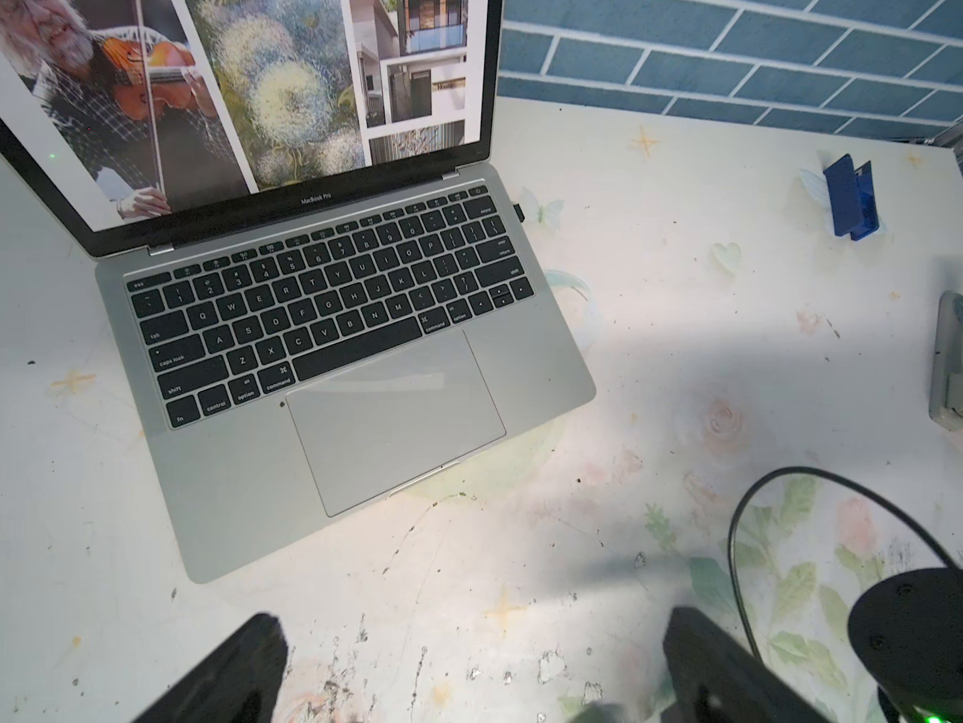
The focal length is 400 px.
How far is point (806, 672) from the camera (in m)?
0.324
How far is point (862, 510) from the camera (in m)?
0.370
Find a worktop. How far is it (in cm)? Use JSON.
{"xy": [692, 325], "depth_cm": 37.4}
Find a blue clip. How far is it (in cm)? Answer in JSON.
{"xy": [852, 197], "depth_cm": 43.3}
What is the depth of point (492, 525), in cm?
29.6
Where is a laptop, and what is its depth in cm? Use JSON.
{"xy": [360, 432], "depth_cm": 28.9}
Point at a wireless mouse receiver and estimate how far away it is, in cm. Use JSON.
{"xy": [518, 211], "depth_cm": 35.6}
